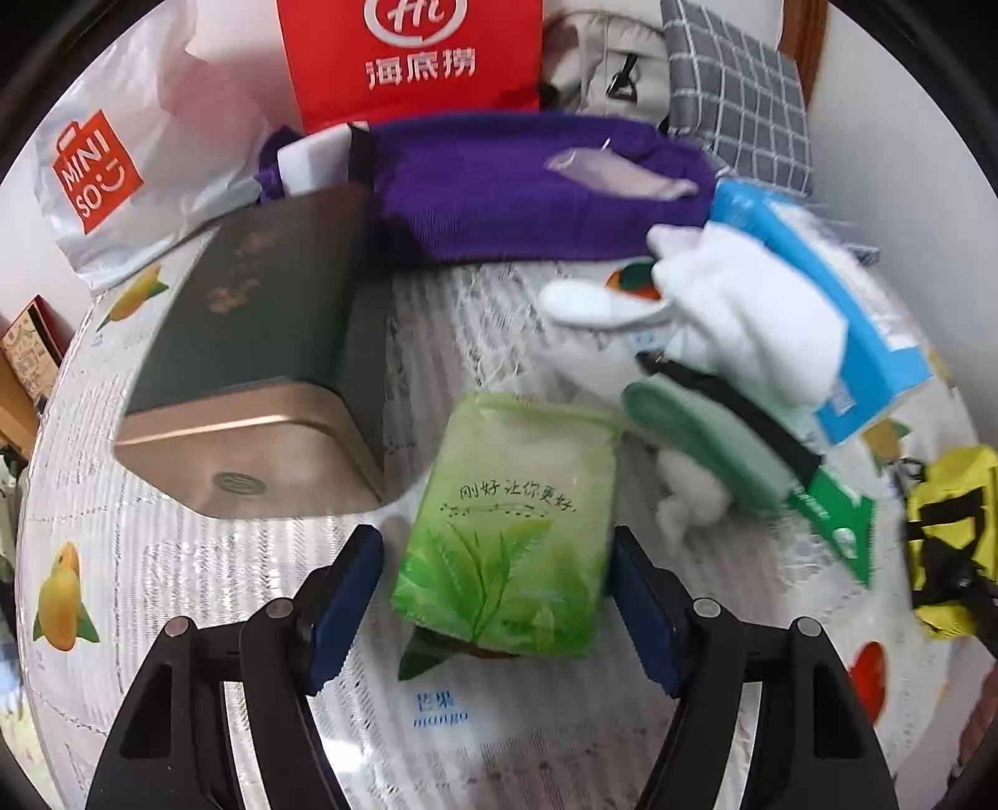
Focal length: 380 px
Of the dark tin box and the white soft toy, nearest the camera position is the dark tin box.
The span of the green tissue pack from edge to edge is 0.053 metres.
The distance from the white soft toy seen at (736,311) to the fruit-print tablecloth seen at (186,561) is 0.233 metres.
